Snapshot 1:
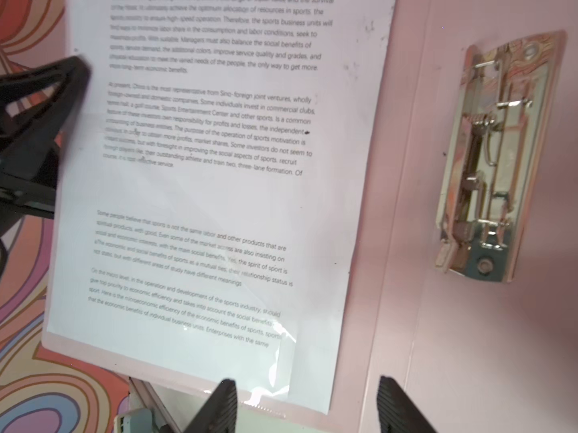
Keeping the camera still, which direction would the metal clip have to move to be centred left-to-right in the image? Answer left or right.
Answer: Left.
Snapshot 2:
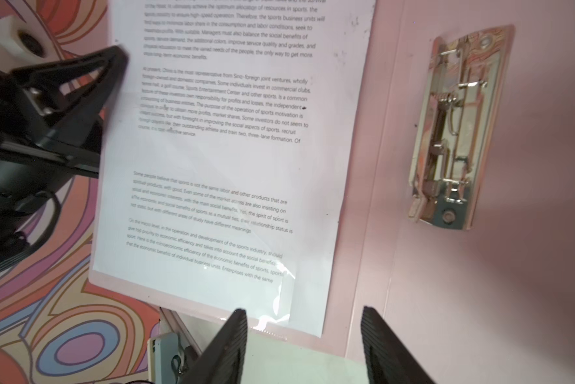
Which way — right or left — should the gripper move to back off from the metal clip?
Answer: Left.
